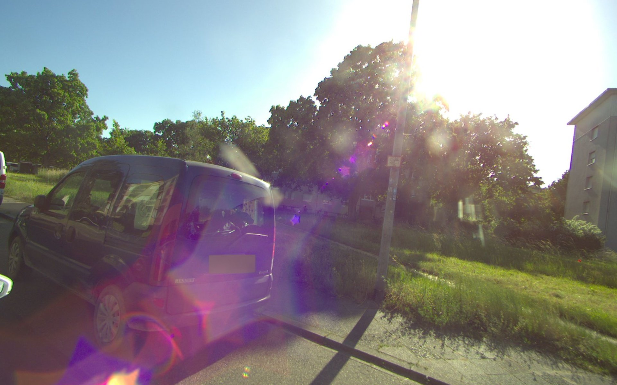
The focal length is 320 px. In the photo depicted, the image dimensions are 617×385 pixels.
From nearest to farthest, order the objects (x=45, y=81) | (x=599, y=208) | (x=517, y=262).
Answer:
(x=517, y=262) → (x=599, y=208) → (x=45, y=81)

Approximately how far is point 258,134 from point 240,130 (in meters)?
2.67

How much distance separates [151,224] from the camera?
2.76m

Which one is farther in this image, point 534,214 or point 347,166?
point 534,214

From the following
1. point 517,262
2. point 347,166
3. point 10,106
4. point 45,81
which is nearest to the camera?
point 517,262

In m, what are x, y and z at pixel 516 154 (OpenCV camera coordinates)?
(19.53, -4.29, 30.02)

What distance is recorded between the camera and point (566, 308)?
5.86 meters

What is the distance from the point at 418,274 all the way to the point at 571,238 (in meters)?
30.4

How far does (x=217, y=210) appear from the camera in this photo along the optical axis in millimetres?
2974

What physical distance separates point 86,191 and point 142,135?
2785 inches

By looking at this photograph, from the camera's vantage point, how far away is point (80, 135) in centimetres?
4042

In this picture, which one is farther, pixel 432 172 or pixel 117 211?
pixel 432 172

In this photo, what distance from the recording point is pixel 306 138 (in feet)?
82.1

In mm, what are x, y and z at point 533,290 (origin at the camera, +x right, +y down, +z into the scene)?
(5044, 1933, 7140)

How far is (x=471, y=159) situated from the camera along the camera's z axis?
30.2 m

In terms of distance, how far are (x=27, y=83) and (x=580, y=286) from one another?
5149 cm

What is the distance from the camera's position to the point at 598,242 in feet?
91.0

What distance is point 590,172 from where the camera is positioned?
3455 centimetres

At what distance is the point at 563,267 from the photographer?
10649 mm

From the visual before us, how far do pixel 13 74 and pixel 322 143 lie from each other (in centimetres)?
3793

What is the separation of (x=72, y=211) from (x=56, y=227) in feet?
1.27

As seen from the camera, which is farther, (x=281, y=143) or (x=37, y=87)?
(x=37, y=87)

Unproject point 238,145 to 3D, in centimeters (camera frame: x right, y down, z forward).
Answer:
(-972, -733, 4342)
